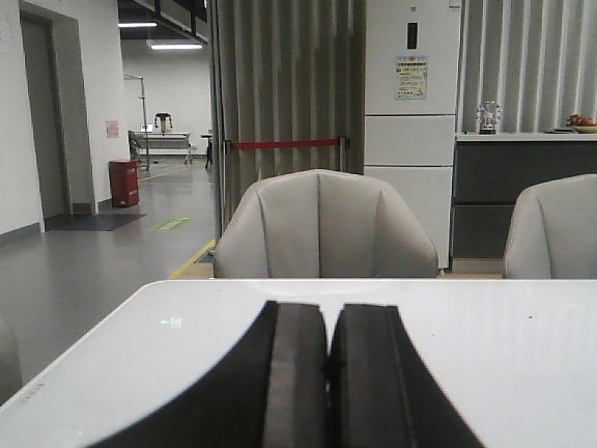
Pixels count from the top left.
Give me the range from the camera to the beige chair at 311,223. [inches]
48.2 inches.
